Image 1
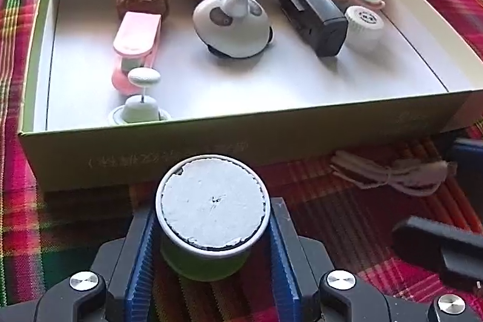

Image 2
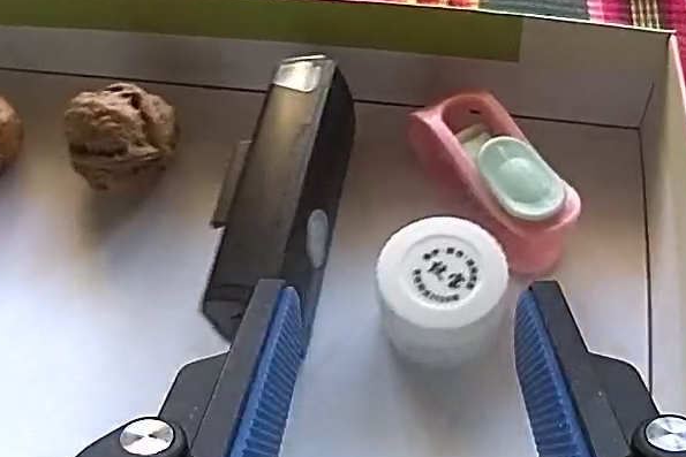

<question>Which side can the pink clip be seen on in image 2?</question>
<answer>right</answer>
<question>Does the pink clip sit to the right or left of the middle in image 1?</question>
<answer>left</answer>
